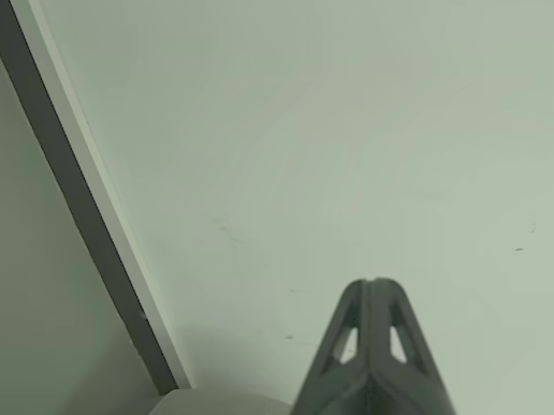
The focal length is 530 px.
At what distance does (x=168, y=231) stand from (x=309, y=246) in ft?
0.621

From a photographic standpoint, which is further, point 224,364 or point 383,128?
point 224,364

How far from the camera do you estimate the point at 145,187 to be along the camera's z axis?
2.283 ft

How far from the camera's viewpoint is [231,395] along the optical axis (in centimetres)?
69.3

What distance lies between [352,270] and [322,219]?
0.281ft

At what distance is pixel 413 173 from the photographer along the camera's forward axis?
0.602 meters

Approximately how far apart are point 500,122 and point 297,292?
35.1 centimetres

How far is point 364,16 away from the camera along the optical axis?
532 mm

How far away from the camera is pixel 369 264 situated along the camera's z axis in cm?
67.6

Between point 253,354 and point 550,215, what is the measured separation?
476 millimetres

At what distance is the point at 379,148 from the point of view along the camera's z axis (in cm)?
59.6

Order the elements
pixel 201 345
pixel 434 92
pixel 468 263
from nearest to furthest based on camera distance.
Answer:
pixel 434 92 → pixel 468 263 → pixel 201 345

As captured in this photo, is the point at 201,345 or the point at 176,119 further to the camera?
the point at 201,345

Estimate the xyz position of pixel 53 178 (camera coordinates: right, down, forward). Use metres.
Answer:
(-0.280, -0.036, 0.721)

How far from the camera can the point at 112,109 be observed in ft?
2.141

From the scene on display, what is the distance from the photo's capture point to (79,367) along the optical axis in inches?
29.20

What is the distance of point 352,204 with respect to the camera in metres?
0.641

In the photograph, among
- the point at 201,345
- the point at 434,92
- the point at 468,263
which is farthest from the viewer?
the point at 201,345

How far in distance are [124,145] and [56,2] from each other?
16.5cm

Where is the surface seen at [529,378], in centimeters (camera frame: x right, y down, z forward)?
(37.3, 25.3, 71.4)

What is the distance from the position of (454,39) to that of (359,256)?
0.293 m

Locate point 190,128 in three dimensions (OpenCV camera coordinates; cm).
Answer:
(-9.7, -9.2, 64.0)

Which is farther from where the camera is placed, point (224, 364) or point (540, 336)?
point (224, 364)
